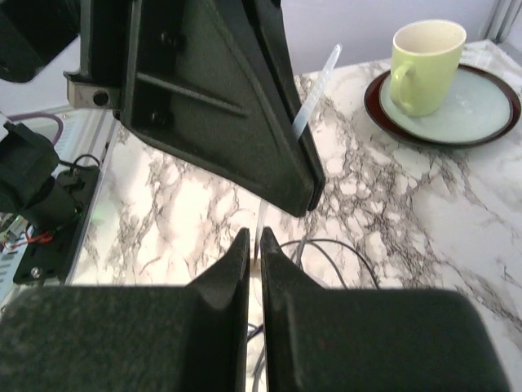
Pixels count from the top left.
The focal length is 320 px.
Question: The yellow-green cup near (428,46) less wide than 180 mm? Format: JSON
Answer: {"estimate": true}

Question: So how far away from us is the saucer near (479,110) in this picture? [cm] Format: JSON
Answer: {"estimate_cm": 43.9}

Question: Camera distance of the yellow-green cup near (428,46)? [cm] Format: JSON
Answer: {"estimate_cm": 42.2}

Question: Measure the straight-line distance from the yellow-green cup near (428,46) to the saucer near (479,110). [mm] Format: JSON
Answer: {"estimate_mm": 114}

